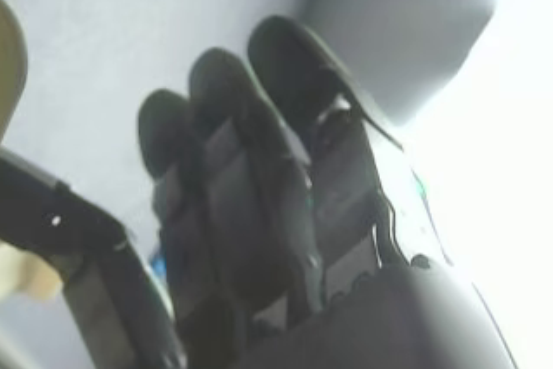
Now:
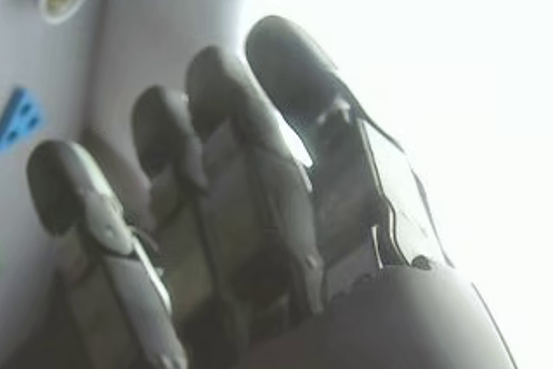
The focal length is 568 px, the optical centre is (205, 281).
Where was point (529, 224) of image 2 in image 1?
out of view
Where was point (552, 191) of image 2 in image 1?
out of view
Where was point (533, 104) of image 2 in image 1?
out of view
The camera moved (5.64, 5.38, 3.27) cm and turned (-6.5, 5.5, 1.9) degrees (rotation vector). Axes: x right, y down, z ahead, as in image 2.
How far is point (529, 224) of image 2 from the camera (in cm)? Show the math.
In image 1: out of view, so can't triangulate
Depth ≈ 42.6 cm
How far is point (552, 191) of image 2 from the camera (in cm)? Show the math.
In image 1: out of view, so can't triangulate
Depth ≈ 39.7 cm
